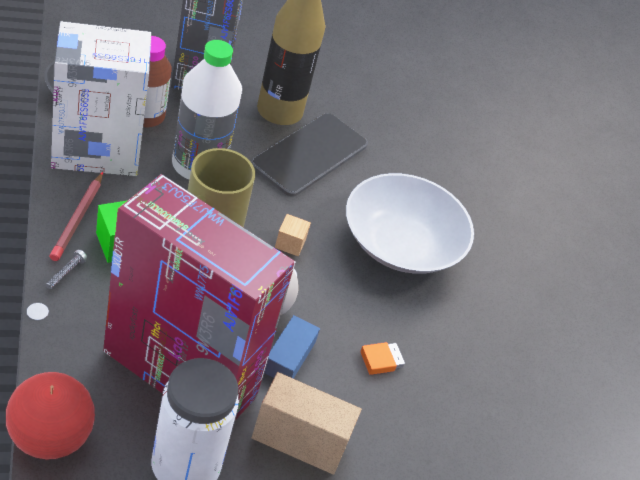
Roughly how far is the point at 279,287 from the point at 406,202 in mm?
400

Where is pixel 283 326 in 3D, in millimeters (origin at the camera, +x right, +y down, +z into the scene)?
(-39, 92, 1185)

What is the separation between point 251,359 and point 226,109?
33.2 cm

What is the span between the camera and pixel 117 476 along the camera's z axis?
1028 mm

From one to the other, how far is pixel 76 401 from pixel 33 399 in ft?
0.123

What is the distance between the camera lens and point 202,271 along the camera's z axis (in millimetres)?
946

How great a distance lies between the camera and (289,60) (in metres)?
1.324

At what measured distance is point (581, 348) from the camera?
125.1cm

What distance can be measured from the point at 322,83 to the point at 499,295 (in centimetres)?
38.9

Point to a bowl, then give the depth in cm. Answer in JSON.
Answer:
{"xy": [409, 223], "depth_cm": 132.2}

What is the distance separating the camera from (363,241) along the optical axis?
4.181ft

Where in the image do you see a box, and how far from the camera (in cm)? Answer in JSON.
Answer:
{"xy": [191, 290], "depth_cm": 97.1}

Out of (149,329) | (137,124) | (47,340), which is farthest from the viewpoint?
(137,124)

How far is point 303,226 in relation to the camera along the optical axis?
4.099 feet

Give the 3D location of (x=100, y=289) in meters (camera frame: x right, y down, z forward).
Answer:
(-0.231, 0.052, 1.169)

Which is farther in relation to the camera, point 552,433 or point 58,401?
point 552,433

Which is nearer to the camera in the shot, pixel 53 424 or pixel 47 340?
pixel 53 424

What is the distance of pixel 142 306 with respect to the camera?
1.029 metres

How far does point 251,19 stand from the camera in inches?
60.31
